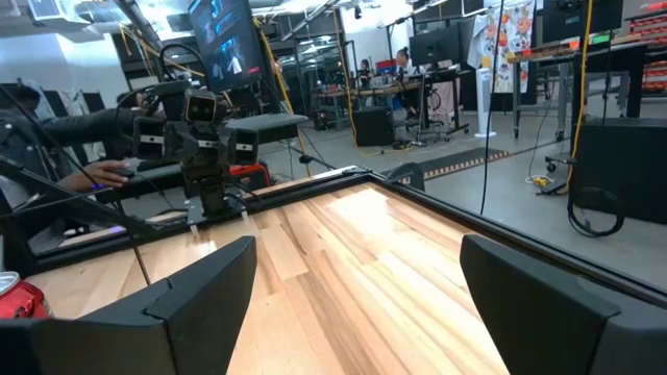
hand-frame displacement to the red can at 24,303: left by 19.8 cm, down by 8.1 cm, forward by 7.0 cm
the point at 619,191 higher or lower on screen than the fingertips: higher
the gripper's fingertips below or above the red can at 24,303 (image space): above
